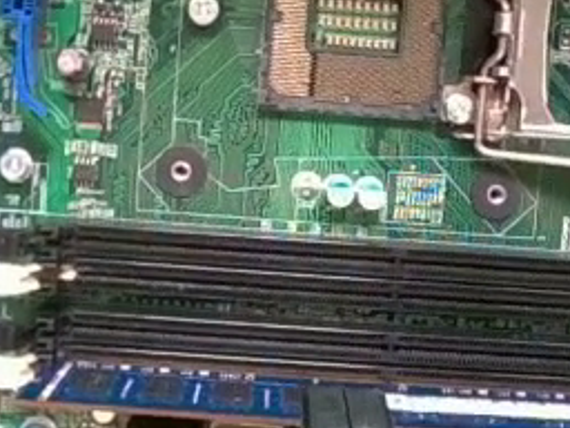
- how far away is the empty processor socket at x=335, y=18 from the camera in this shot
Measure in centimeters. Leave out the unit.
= 20.3
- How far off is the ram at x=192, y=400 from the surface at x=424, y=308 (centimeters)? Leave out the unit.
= 5.8
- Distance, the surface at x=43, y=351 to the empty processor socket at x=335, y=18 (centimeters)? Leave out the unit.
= 10.1
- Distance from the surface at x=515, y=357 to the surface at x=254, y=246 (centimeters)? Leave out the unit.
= 6.7
